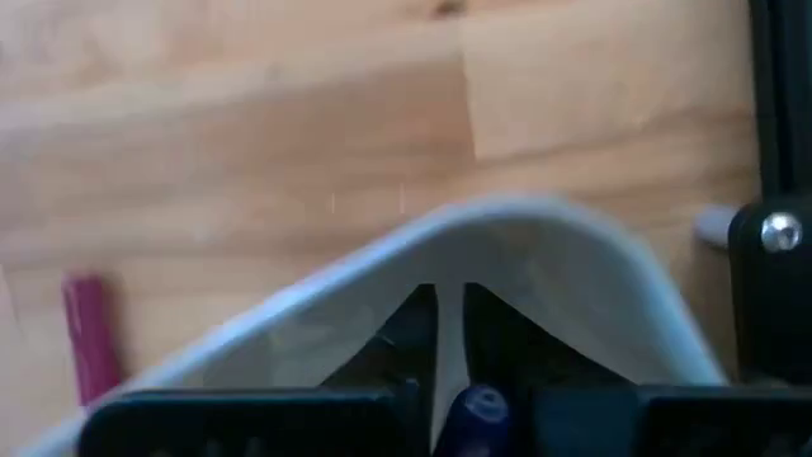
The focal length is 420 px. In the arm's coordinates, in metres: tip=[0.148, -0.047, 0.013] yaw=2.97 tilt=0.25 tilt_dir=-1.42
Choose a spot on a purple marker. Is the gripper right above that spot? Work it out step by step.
Purple marker: at (476, 409)
Where the gripper would land: (452, 273)
Offset right in the picture ≈ 0.003 m
Offset up in the picture ≈ -0.005 m
Picture right, in the arm's axes = (cos(yaw), sin(yaw)) = (cos(2.97), sin(2.97)) = (-0.985, 0.171)
Picture up, in the arm's axes = (-sin(yaw), cos(yaw)) = (-0.171, -0.985)
Move = offset right * picture right + offset up * picture up = 0.003 * (-0.985, 0.171) + (-0.005) * (-0.171, -0.985) = (-0.002, 0.005) m
New position = tip + move = (0.148, -0.047) + (-0.002, 0.005) = (0.146, -0.042) m
Length of the move = sqrt((-0.002)^2 + 0.005^2) = 0.005 m
Lined up (within 0.02 m)? 0.005 < 0.02, so yes
